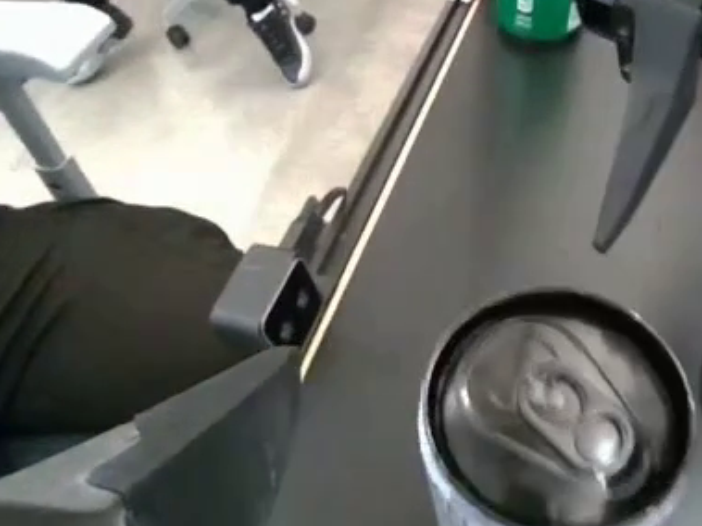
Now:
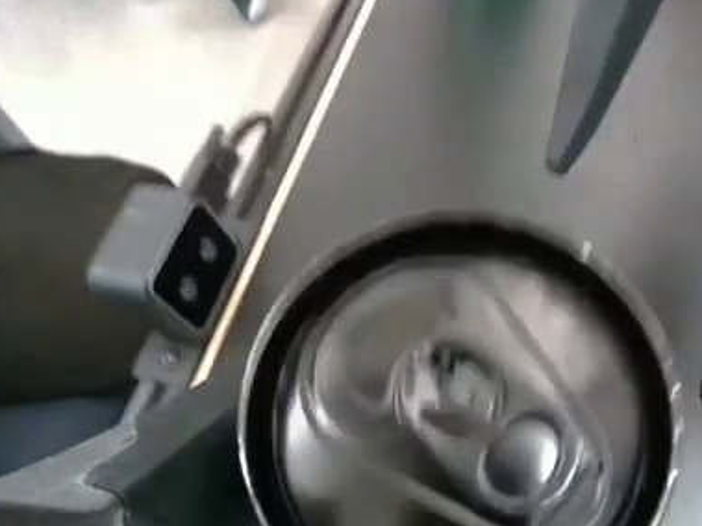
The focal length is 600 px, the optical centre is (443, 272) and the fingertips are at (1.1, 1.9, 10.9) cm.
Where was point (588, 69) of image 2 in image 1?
[628, 177]
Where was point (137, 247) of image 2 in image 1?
[253, 294]
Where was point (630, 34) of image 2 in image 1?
[659, 153]
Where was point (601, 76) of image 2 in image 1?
[637, 182]
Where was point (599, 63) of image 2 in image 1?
[637, 173]
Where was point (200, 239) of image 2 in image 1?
[298, 290]
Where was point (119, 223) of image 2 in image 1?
[236, 274]
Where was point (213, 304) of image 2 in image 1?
[302, 344]
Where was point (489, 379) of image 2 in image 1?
[576, 392]
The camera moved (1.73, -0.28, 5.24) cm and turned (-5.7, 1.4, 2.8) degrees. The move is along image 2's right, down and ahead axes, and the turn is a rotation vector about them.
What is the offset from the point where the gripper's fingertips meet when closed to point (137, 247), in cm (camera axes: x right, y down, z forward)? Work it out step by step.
In image 1: (253, 294)
Lens distortion: small
Without the rotation = (253, 294) rotated by (5.7, -1.4, -2.8) degrees = (236, 244)
Parallax in x = 236 − 137 = 99 px
Pixels from centre = 236 − 443 = -207 px
Depth = (focal length × move right − pixels from centre × move ahead) / parallax = (600 × 1.73 − (-207) × 5.24) / 99 = (1038 − (-1084.68)) / 99 = 2122.68 / 99 = 21.4 cm
Right of the camera = (x − centre x) × depth / focal length = (137 − 443) × 21.4 / 600 = -10.9 cm
Down from the camera = (y − centre y) × depth / focal length = (247 − 272) × 21.4 / 600 = -0.9 cm
Offset = (right, down, depth) − fingertips = (-10.9, -0.9, 21.4) − (1.1, 1.9, 10.9) = (-12.0, -2.8, 10.5) cm
Between the fingers? no
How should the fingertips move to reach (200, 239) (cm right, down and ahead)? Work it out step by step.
In image 1: (298, 290)
Lens distortion: small
Without the rotation = (298, 290) rotated by (5.7, -1.4, -2.8) degrees = (282, 238)
Parallax in x = 282 − 200 = 82 px
Pixels from centre = 282 − 443 = -161 px
Depth = (focal length × move right − pixels from centre × move ahead) / parallax = (600 × 1.73 − (-161) × 5.24) / 82 = (1038 − (-843.64)) / 82 = 1881.64 / 82 = 22.9 cm
Right of the camera = (x − centre x) × depth / focal length = (200 − 443) × 22.9 / 600 = -9.3 cm
Down from the camera = (y − centre y) × depth / focal length = (239 − 272) × 22.9 / 600 = -1.3 cm
Offset = (right, down, depth) − fingertips = (-9.3, -1.3, 22.9) − (1.1, 1.9, 10.9) = (-10.4, -3.2, 12.0) cm
Between the fingers? no
